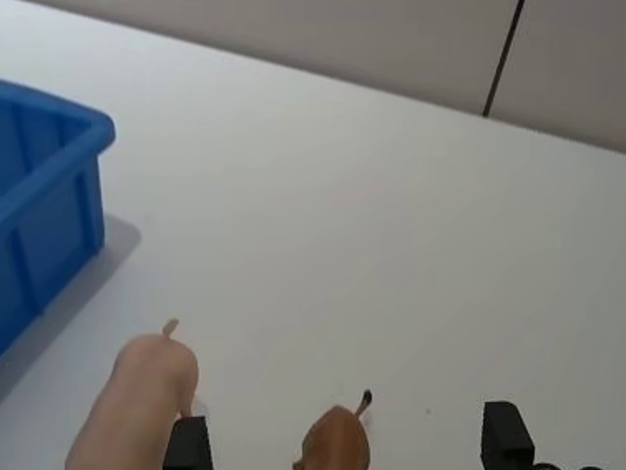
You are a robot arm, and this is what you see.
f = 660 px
1. What's the depth to the pig at [115, 452]?
~21cm
2. Estimate the true distance between the point at [58, 135] and the pig at [115, 452].
~17cm
3. If I'm looking through this camera, how far away is the point at [523, 308]?
~35cm
4. How much distance separates the camera from the point at [136, 115]?
~45cm
5. distance from the point at [553, 83] to the point at [364, 361]?
~29cm
